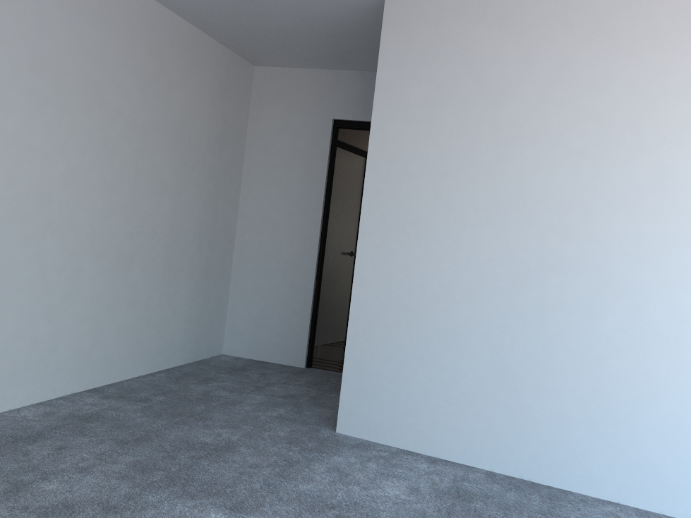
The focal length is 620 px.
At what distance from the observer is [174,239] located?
4662 millimetres

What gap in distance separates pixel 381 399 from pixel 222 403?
1.10m

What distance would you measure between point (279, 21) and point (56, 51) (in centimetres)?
140

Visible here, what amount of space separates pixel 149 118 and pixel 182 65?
0.53 m

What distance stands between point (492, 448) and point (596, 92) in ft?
6.14

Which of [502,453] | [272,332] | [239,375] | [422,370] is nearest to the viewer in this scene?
[502,453]

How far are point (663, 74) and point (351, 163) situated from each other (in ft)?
13.3

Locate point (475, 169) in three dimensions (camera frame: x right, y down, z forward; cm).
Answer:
(69, -48, 323)

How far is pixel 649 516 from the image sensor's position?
271cm

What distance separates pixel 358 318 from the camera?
3528mm

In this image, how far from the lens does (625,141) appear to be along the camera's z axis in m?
2.88

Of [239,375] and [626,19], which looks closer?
[626,19]

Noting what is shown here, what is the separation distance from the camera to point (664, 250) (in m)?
2.78

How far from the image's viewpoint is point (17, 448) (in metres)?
2.95

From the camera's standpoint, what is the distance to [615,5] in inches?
115

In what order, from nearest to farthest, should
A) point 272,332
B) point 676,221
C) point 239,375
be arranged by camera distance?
point 676,221 < point 239,375 < point 272,332

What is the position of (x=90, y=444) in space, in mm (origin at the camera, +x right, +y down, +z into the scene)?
(-1192, 875, 3062)

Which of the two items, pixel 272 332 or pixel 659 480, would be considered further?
pixel 272 332

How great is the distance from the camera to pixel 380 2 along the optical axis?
3.61m

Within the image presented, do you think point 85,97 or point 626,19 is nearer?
point 626,19

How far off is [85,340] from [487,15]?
301 cm

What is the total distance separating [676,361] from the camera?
2743mm

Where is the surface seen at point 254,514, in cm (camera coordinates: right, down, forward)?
(-35, 99, 245)
